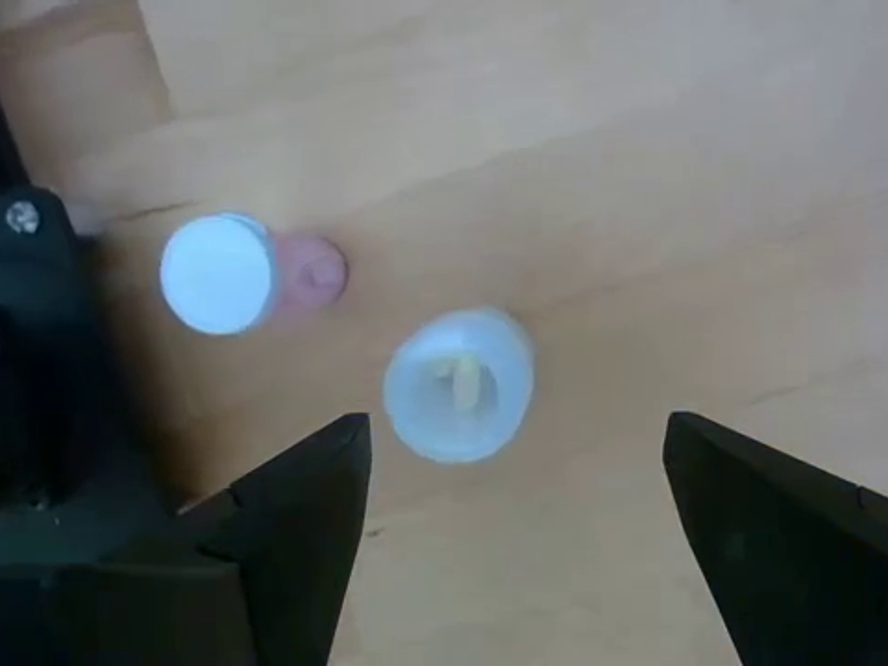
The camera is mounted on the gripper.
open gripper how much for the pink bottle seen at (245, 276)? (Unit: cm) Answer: 2.5
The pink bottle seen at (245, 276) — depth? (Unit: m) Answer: 0.135
